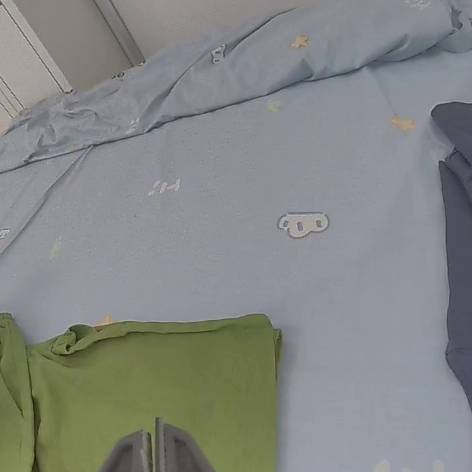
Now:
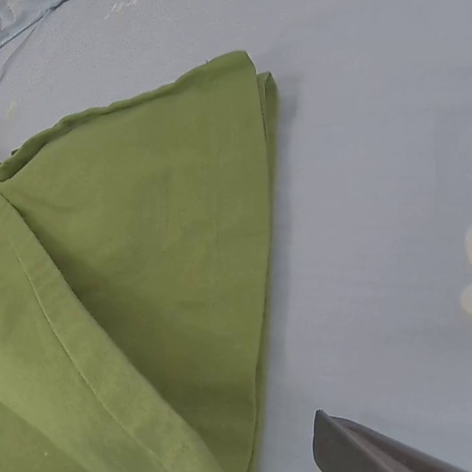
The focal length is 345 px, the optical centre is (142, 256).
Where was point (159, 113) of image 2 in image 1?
[203, 343]
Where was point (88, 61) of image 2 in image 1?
[134, 238]
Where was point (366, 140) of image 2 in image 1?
[332, 394]
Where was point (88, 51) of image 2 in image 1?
[134, 225]
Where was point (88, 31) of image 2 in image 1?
[133, 200]
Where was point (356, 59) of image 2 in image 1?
[338, 328]
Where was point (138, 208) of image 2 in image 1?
[184, 412]
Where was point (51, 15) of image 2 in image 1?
[93, 153]
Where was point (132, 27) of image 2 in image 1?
[175, 220]
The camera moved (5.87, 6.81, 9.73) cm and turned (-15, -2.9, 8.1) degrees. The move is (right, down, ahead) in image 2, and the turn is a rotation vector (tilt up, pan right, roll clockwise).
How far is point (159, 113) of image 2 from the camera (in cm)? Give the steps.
In image 1: (203, 343)
Lens distortion: too large to triangulate
Depth ≈ 18.2 cm
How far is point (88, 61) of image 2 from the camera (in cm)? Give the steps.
In image 1: (134, 238)
Lens distortion: too large to triangulate
Depth ≈ 34.1 cm
